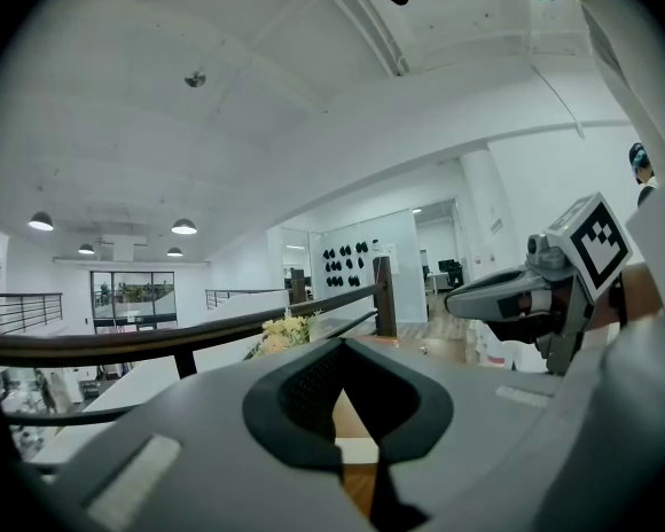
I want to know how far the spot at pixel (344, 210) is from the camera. From the viewpoint of this photo, the spot at pixel (344, 210) is 415.5 cm away.
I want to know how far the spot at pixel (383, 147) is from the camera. From the viewpoint of this photo, the spot at pixel (383, 147) is 155.4 cm away.
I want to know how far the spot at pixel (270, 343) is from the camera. From the viewpoint of this photo, the spot at pixel (270, 343) is 36.6 cm away.
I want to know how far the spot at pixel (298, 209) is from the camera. From the viewpoint of this photo, the spot at pixel (298, 209) is 242.4 cm away.
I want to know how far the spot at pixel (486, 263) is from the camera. From the viewpoint of this photo, the spot at pixel (486, 263) is 184.2 cm away.
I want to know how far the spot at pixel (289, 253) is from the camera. From the viewpoint of this photo, the spot at pixel (289, 253) is 418.1 cm away.
